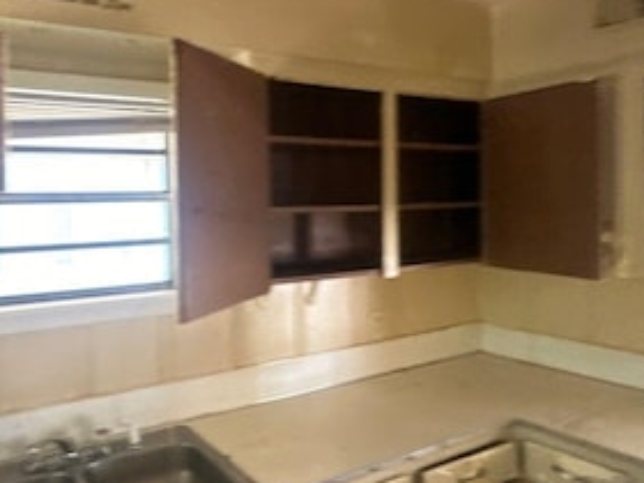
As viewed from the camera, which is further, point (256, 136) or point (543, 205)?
point (543, 205)

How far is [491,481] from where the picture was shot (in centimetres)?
192

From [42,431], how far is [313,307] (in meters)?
1.00

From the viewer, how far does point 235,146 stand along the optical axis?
1.59 meters

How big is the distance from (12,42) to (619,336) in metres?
2.25

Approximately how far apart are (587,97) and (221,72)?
125 cm

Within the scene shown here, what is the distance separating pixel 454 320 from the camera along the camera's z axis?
2.74 m

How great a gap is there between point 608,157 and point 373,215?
2.70 ft

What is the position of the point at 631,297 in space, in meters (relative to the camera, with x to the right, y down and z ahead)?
(1.08, 0.19, 2.34)

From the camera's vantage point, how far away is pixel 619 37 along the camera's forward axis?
222cm

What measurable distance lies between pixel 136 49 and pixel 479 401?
1.60m

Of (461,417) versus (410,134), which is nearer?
(461,417)

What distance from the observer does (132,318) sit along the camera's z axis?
183 centimetres

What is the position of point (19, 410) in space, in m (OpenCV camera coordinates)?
(-0.84, 0.46, 1.63)

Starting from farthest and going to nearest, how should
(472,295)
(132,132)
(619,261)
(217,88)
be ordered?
(472,295) > (619,261) > (132,132) > (217,88)

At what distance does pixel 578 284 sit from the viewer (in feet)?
8.21

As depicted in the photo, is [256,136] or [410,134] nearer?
[256,136]

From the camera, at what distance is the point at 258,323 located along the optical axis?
2.11 meters

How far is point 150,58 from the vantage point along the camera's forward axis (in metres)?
1.77

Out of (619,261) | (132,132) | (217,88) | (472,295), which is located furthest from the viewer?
(472,295)

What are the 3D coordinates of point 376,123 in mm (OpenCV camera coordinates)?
(195, -470, 2392)

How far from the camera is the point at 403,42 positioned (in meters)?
2.38

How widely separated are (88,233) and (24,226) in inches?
7.4
